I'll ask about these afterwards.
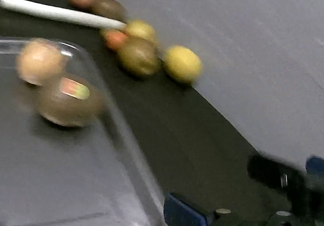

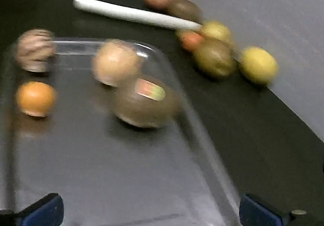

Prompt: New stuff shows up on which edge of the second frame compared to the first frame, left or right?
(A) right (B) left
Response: B

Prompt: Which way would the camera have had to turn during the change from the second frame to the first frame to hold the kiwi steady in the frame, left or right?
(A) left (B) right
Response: A

